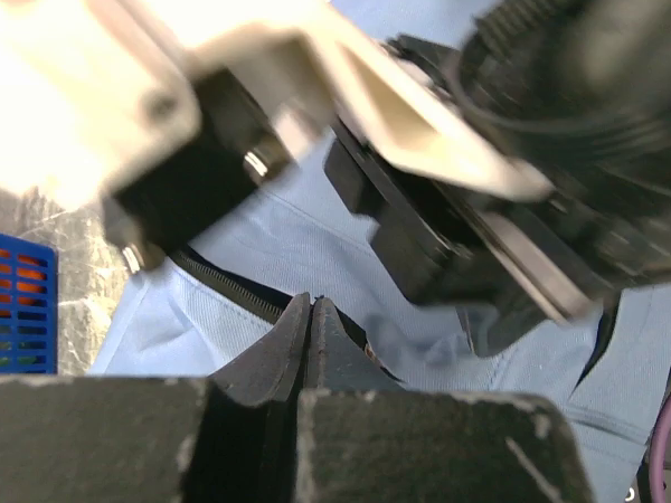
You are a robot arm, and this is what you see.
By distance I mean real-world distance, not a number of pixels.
### For the log: distance between the spot at pixel [159, 135] and the spot at pixel [29, 310]?
approx 508 mm

### For the log: distance between the spot at pixel [491, 324] and the spot at pixel [646, 229]?
approx 92 mm

### For the log: distance between the spot at pixel [66, 366] and the spot at pixel [54, 214]?
approx 181 mm

### 600 mm — is the spot at pixel [66, 366] closer than that to the camera?
Yes.

### the spot at pixel [306, 358] vs the spot at pixel [29, 310], which is further away
The spot at pixel [29, 310], by depth.

### Between the spot at pixel [646, 229] and the spot at pixel [491, 324], how much farther out is the latter?
Something like 87 mm.

### Depth to the spot at pixel [159, 135], please.
Maybe 53 mm.

